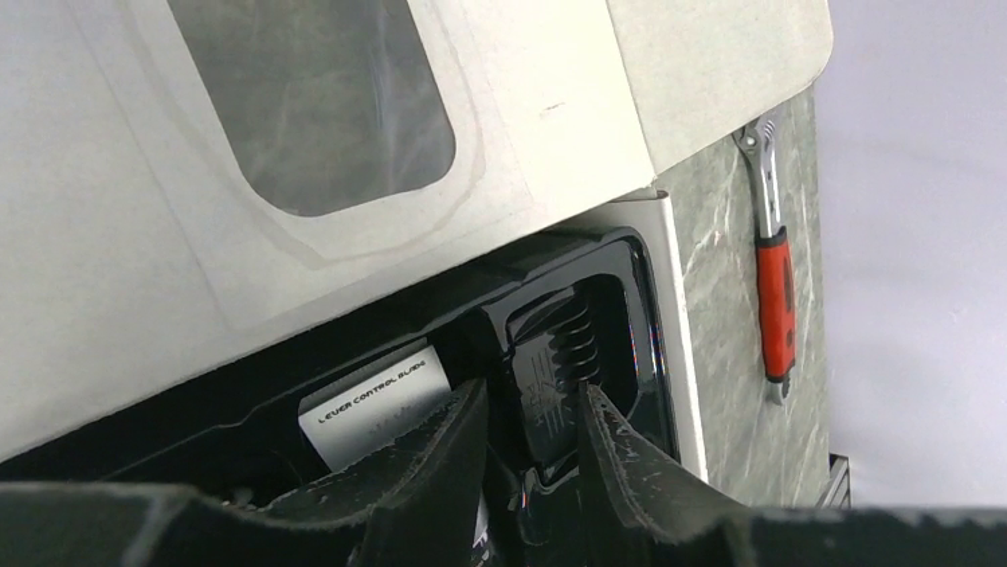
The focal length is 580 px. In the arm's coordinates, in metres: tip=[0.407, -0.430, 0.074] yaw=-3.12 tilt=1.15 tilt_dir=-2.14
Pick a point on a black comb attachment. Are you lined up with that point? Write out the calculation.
Black comb attachment: pixel (556, 376)
Where the gripper would land if it went straight down: (520, 392)
Gap right in the picture ≈ 0.014 m
Gap up in the picture ≈ 0.003 m
Picture right, in the arm's axes = (cos(yaw), sin(yaw)) = (cos(-3.12), sin(-3.12)) = (-1.000, -0.022)
Picture up, in the arm's axes = (-sin(yaw), cos(yaw)) = (0.022, -1.000)
Move = gap right × picture right + gap up × picture up = 0.014 × (-1.000, -0.022) + 0.003 × (0.022, -1.000) = (-0.014, -0.003) m
Target = tip + move = (0.407, -0.430) + (-0.014, -0.003) = (0.393, -0.433) m
Distance to move = √((-0.014)² + (-0.003)²) = 0.014 m
Lined up (within 0.02 m)? 0.014 < 0.02, so yes
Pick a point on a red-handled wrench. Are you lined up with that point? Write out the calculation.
Red-handled wrench: pixel (771, 288)
Where the gripper would land if it went straight down: (520, 392)
Gap right in the picture ≈ 0.287 m
Gap up in the picture ≈ 0.038 m
Picture right, in the arm's axes = (cos(yaw), sin(yaw)) = (cos(-3.12), sin(-3.12)) = (-1.000, -0.022)
Picture up, in the arm's axes = (-sin(yaw), cos(yaw)) = (0.022, -1.000)
Move = gap right × picture right + gap up × picture up = 0.287 × (-1.000, -0.022) + 0.038 × (0.022, -1.000) = (-0.286, -0.044) m
Target = tip + move = (0.407, -0.430) + (-0.286, -0.044) = (0.121, -0.474) m
Distance to move = √((-0.286)² + (-0.044)²) = 0.289 m
Lined up (within 0.02 m)? 0.289 ≥ 0.02, so no
